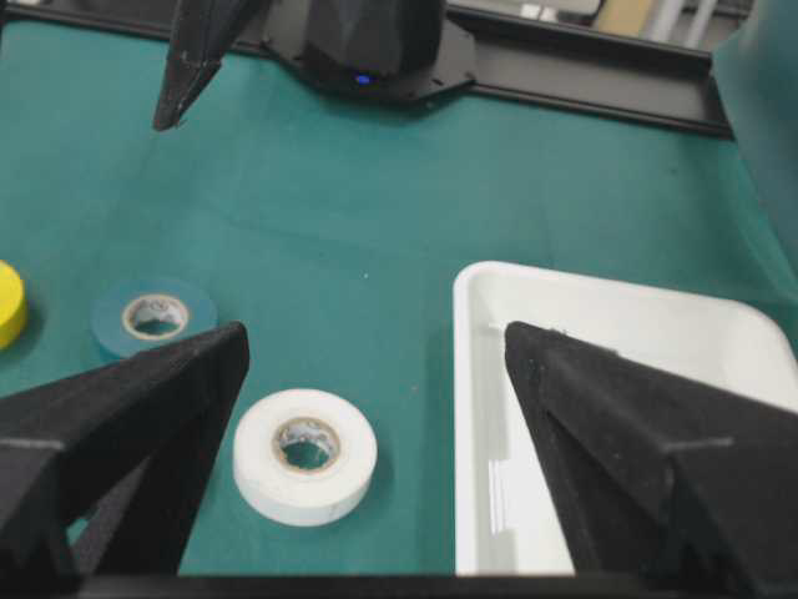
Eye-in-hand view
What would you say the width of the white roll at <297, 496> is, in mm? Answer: 73 mm wide.
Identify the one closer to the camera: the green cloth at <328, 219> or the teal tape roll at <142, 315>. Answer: The teal tape roll, by the look of it.
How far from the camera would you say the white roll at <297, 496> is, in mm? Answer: It's 401 mm away.
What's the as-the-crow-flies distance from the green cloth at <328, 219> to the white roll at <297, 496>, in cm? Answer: Roughly 25 cm in a straight line.
